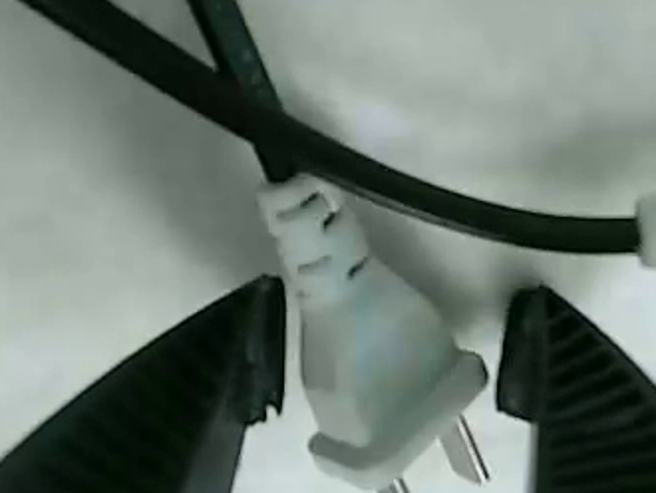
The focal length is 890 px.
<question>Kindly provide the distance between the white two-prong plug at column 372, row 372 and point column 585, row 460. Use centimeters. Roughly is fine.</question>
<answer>3 cm</answer>
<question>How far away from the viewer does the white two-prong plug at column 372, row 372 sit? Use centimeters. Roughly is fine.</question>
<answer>11 cm</answer>
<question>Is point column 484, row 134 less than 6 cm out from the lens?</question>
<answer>No</answer>
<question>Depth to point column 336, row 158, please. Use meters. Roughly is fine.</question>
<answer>0.10 m</answer>
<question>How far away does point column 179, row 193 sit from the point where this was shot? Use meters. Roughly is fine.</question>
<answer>0.11 m</answer>
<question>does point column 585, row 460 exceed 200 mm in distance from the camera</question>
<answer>No</answer>
